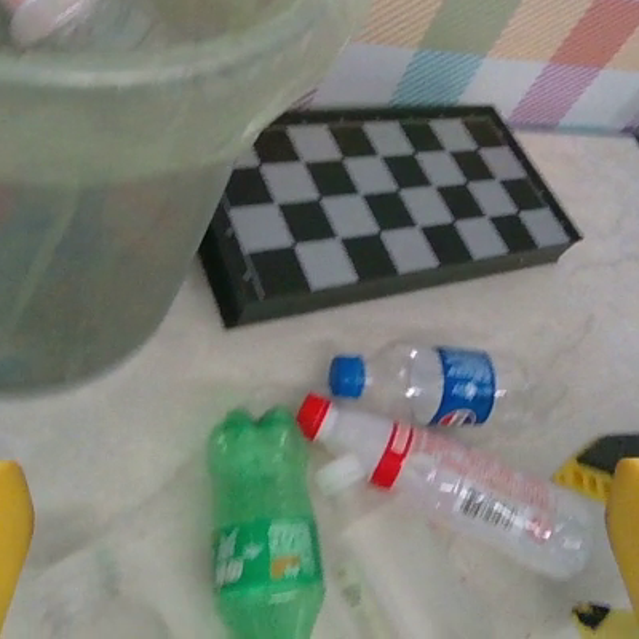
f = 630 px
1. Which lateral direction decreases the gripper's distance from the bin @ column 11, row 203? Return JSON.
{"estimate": "left"}
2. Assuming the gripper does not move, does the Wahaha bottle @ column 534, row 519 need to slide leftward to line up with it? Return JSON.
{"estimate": true}
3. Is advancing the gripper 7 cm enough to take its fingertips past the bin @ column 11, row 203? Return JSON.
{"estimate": false}
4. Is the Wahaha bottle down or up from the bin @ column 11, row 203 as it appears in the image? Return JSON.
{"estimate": "down"}
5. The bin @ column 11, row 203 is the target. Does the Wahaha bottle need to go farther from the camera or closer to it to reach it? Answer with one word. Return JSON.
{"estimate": "closer"}
